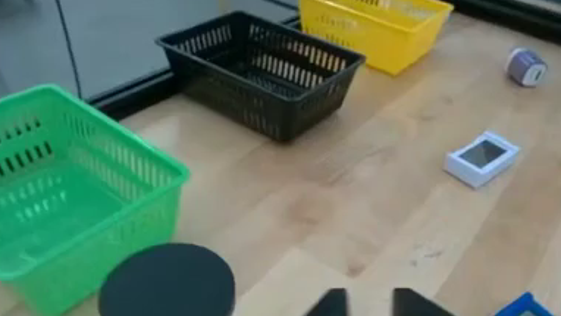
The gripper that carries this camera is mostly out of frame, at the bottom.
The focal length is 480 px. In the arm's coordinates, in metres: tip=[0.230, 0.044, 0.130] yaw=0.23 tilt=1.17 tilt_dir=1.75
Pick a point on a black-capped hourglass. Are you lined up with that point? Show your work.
Black-capped hourglass: pixel (165, 304)
Going straight down, the gripper lands: below the image
Gap right in the image ~ -0.057 m
Gap up in the image ~ 0.031 m
Image right, in the arm's axes = (cos(yaw), sin(yaw)) = (cos(0.23), sin(0.23)) = (0.974, 0.228)
Image up, in the arm's axes = (-sin(yaw), cos(yaw)) = (-0.228, 0.974)
Move = gap right * image right + gap up * image up = -0.057 * (0.974, 0.228) + 0.031 * (-0.228, 0.974) = (-0.063, 0.017) m
Goal = tip + move = (0.230, 0.044) + (-0.063, 0.017) = (0.167, 0.061) m
Length of the move = sqrt((-0.063)**2 + 0.017**2) = 0.065 m
Lined up (within 0.02 m)? 0.065 >= 0.02, so no
